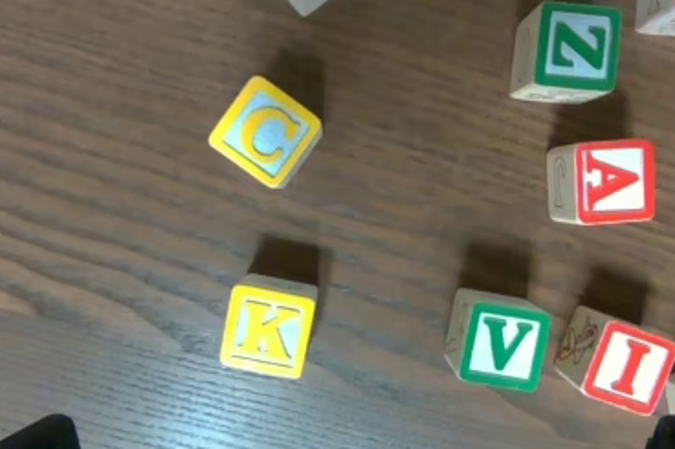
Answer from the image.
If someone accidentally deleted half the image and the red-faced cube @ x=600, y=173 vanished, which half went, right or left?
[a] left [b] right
[b] right
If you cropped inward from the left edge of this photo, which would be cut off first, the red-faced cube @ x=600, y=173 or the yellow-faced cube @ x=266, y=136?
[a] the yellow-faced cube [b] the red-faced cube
[a] the yellow-faced cube
